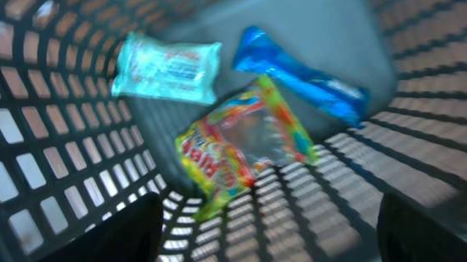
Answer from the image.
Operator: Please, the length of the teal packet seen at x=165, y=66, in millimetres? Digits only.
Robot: 125
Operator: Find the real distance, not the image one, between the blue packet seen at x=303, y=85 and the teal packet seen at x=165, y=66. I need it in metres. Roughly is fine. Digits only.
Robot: 0.18
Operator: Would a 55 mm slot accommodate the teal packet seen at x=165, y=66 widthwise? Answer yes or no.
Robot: No
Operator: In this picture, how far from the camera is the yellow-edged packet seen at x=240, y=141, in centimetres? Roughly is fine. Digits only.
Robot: 35
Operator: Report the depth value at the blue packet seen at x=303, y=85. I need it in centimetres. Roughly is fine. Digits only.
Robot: 36
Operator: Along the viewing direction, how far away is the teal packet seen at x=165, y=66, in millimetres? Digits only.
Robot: 345
